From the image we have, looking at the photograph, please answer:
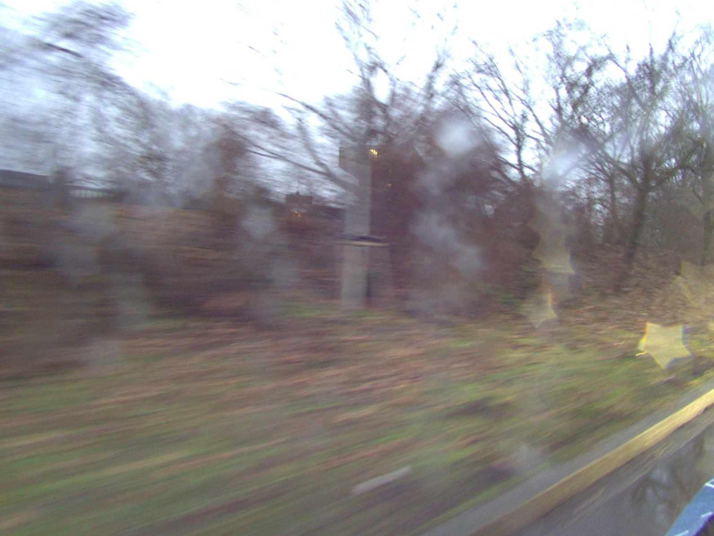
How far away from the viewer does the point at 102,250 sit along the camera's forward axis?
576cm

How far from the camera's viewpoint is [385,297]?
24.6ft

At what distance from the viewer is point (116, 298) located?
4783mm

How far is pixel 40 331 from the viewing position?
414 centimetres

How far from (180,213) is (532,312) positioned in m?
6.81

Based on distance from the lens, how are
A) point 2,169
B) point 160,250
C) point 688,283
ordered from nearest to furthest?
point 160,250 → point 2,169 → point 688,283

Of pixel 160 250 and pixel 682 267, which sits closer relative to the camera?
pixel 160 250

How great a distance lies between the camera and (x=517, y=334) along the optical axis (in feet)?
23.8

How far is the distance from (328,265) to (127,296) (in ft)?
12.1

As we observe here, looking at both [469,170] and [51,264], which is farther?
[469,170]

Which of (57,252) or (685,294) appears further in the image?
(685,294)

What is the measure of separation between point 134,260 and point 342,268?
11.4 ft

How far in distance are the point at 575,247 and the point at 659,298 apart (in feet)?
12.7

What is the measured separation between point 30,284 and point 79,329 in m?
1.24

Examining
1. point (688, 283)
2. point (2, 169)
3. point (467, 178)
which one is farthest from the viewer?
point (688, 283)

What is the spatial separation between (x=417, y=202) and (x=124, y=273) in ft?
20.2

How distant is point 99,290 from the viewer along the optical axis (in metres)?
5.10

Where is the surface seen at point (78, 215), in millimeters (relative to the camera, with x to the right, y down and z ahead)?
(-3987, -723, 6423)

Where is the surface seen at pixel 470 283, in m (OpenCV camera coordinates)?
(2.20, 0.28, 8.62)

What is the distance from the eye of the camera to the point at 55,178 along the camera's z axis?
6544 millimetres

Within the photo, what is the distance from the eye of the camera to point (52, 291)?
5.05m

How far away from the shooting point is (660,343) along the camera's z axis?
24.8 ft

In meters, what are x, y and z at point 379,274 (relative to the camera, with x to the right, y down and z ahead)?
(0.38, 0.11, 7.75)
